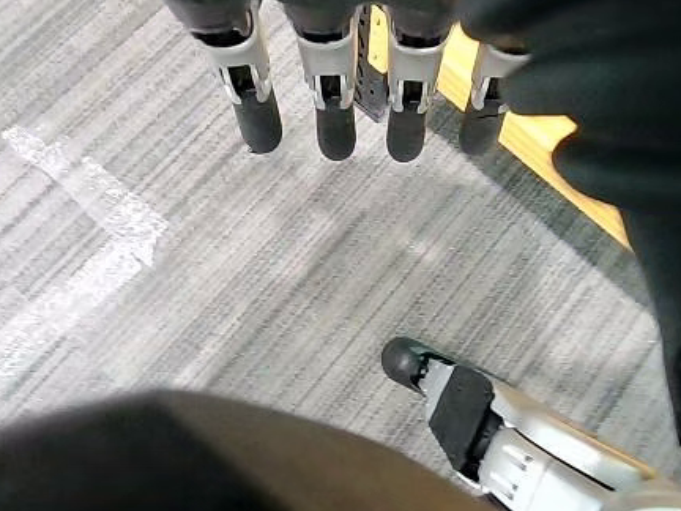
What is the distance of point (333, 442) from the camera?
96mm

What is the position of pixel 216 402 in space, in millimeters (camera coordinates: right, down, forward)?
(-24, 29, 98)

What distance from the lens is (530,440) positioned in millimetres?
373

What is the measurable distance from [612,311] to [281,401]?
0.431 meters

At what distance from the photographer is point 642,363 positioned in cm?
57.3

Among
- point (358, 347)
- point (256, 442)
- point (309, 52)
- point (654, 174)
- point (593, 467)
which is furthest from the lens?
point (358, 347)

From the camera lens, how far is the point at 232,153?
654mm

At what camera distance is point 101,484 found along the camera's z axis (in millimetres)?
71

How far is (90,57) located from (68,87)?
53 mm

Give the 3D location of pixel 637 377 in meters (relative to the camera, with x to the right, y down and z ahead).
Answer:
(0.371, 0.153, 0.570)

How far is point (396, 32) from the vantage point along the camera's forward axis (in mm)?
129

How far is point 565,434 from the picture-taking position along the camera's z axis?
362 mm

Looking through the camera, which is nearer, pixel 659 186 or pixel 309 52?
pixel 659 186

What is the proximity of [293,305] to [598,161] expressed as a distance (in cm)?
55.8

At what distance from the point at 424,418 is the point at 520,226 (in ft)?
0.899

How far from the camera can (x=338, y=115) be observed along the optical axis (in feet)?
0.586

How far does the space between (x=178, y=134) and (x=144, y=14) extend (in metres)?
0.198

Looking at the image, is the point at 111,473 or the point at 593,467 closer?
the point at 111,473

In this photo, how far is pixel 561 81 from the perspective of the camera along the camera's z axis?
6.5 centimetres

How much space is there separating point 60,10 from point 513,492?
843 mm

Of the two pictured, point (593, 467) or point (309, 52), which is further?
point (593, 467)

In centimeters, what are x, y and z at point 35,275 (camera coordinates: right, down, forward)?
(-38.8, 2.4, 65.2)

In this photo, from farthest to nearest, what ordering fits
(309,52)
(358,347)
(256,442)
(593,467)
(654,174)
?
(358,347) → (593,467) → (309,52) → (256,442) → (654,174)
